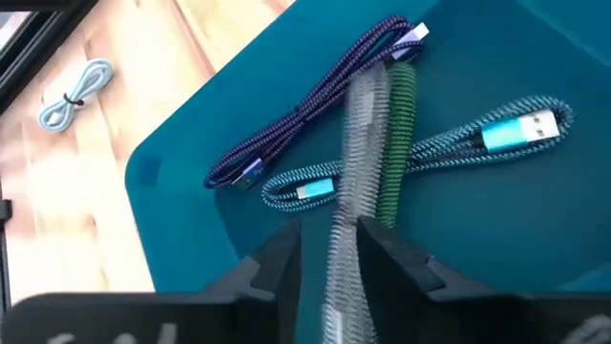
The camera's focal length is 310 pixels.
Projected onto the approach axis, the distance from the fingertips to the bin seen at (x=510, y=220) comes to 4.1 cm.
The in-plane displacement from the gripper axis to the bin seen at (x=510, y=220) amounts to 9.4 cm to the right and 2.0 cm down.
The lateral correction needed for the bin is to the right.
